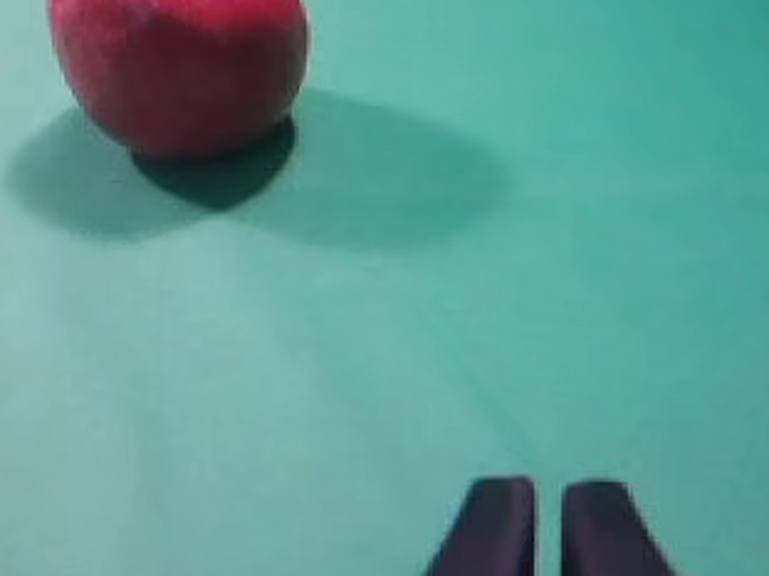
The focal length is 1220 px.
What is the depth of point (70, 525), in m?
0.28
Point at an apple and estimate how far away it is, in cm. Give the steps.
Position in the image: (176, 30)
Endpoints: (59, 60), (302, 3)
Apparent size = sqrt((302 - 59)^2 + (60 - 3)^2) = 250 px
Actual size: about 7.3 cm
Distance = focal length * actual size / apparent size = 1220 * 7.3 / 250 = 35.6 cm
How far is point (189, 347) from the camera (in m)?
0.33
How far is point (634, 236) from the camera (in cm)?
38.1
